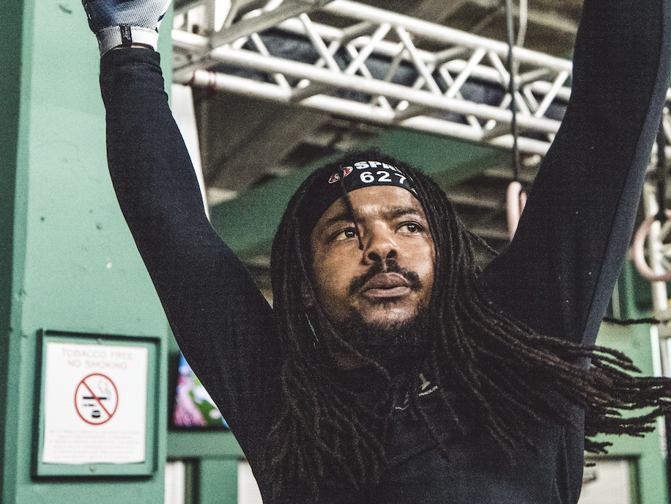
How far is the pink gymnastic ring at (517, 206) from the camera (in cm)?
507.4
